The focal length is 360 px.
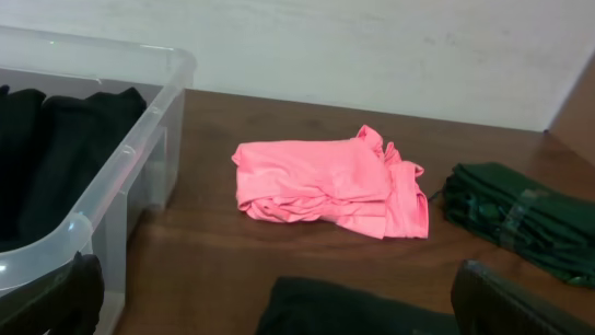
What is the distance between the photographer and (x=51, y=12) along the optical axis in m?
0.51

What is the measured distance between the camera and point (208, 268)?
29.7 centimetres

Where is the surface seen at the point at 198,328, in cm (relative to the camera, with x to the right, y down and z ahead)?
(-7.1, 11.5, 25.3)

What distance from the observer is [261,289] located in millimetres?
289

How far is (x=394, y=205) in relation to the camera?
0.36 meters

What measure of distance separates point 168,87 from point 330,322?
0.21 m

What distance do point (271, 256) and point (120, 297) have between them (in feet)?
0.41

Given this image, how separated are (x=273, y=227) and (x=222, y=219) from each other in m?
0.05

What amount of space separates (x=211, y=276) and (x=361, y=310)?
0.398 feet

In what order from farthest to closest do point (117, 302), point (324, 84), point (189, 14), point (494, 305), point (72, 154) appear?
point (324, 84)
point (189, 14)
point (72, 154)
point (117, 302)
point (494, 305)

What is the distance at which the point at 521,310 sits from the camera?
7.4 centimetres

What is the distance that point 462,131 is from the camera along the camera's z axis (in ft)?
2.04

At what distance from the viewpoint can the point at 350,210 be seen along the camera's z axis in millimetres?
357

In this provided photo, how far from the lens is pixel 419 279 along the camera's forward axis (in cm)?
32.8

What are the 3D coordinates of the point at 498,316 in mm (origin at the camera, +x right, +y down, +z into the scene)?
(44, 32, 80)

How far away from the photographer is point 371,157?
39.4 cm

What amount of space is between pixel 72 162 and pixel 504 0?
0.63 m

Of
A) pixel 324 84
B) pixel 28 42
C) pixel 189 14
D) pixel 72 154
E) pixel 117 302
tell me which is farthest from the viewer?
pixel 324 84

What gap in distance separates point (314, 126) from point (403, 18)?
0.22 meters

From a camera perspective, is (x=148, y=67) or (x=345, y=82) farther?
(x=345, y=82)

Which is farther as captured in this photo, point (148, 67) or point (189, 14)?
point (189, 14)

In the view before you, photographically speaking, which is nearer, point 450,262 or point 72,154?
point 72,154

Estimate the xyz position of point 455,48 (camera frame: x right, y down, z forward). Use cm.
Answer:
(25.8, -19.4, 58.7)
